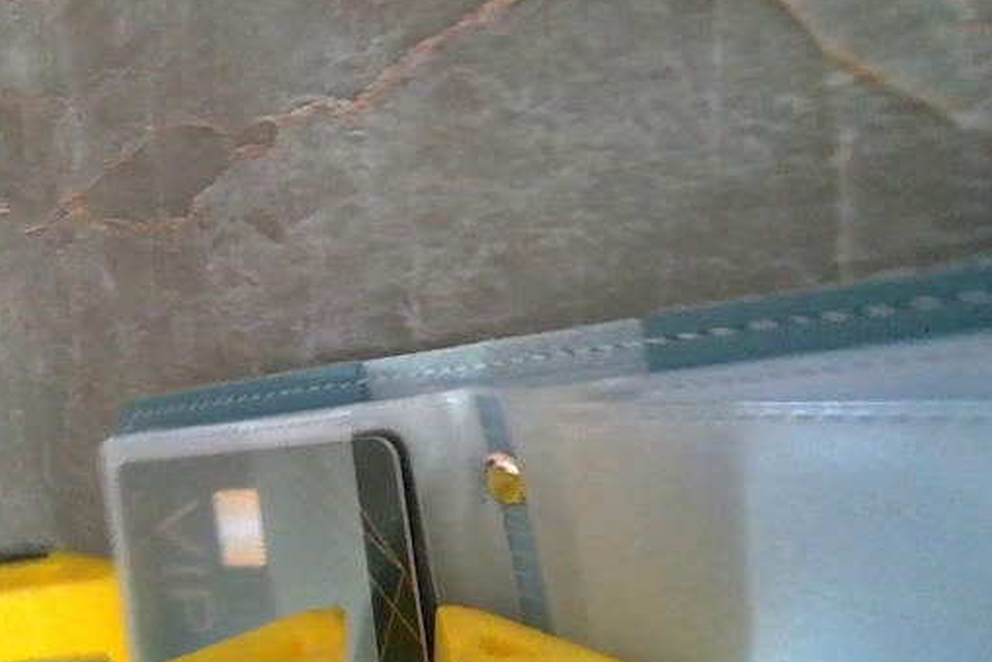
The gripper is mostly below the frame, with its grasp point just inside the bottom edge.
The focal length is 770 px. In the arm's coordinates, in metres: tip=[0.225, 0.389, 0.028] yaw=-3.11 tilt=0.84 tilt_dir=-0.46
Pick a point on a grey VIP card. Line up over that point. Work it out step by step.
Grey VIP card: pixel (229, 549)
Spot straight below the gripper: (414, 635)
Gap right in the picture: about -0.033 m
Gap up in the picture: about 0.004 m
Picture right, in the arm's axes = (cos(yaw), sin(yaw)) = (cos(-3.11), sin(-3.11)) = (-1.000, -0.032)
Picture up, in the arm's axes = (-sin(yaw), cos(yaw)) = (0.032, -1.000)
Move = gap right * picture right + gap up * picture up = -0.033 * (-1.000, -0.032) + 0.004 * (0.032, -1.000) = (0.033, -0.003) m
Target = tip + move = (0.225, 0.389) + (0.033, -0.003) = (0.258, 0.386) m
Length of the move = sqrt(0.033^2 + (-0.003)^2) = 0.033 m
Lined up to begin with (within 0.02 m)? 0.033 >= 0.02, so no
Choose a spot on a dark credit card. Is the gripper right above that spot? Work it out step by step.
Dark credit card: pixel (405, 579)
Spot straight below the gripper: (414, 635)
Gap right in the picture: about -0.002 m
Gap up in the picture: about 0.006 m
Picture right, in the arm's axes = (cos(yaw), sin(yaw)) = (cos(-3.11), sin(-3.11)) = (-1.000, -0.032)
Picture up, in the arm's axes = (-sin(yaw), cos(yaw)) = (0.032, -1.000)
Move = gap right * picture right + gap up * picture up = -0.002 * (-1.000, -0.032) + 0.006 * (0.032, -1.000) = (0.002, -0.006) m
Target = tip + move = (0.225, 0.389) + (0.002, -0.006) = (0.227, 0.383) m
Length of the move = sqrt(0.002^2 + (-0.006)^2) = 0.006 m
Lined up (within 0.02 m)? 0.006 < 0.02, so yes
